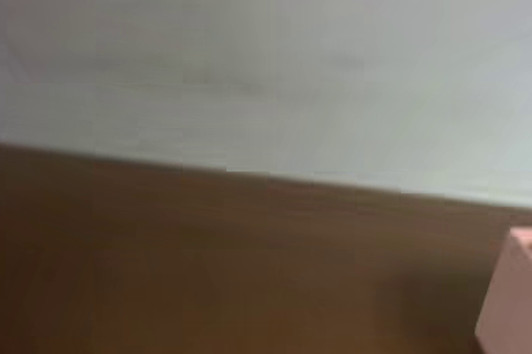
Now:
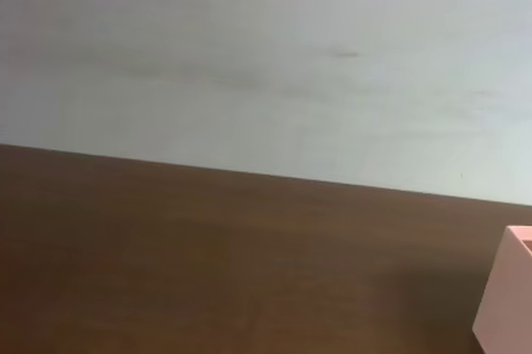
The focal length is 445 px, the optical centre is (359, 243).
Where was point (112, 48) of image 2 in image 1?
[116, 49]
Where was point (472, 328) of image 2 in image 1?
[475, 332]
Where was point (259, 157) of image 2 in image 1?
[262, 159]
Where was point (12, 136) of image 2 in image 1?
[16, 137]
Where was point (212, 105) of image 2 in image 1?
[215, 107]
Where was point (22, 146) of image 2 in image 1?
[25, 146]
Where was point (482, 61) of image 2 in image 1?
[484, 65]
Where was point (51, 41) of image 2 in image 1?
[55, 42]
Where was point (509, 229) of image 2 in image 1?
[512, 233]
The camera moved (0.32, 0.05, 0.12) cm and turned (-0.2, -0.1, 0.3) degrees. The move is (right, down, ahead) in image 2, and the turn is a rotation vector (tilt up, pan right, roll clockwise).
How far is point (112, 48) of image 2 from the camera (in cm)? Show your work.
Match in image 1: (116, 49)
Lens distortion: small
Corrected for the turn = (116, 49) rotated by (0.2, 0.1, -0.3) degrees = (116, 49)
Parallax in x = 116 - 112 = 4 px, too small to triangulate
Estimated depth ≈ 55.2 cm
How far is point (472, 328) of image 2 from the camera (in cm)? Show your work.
Match in image 1: (475, 332)
Lens distortion: small
Corrected for the turn = (475, 332) rotated by (0.2, 0.1, -0.3) degrees = (476, 330)
Parallax in x = 476 - 472 = 4 px, too small to triangulate
Estimated depth ≈ 38.5 cm
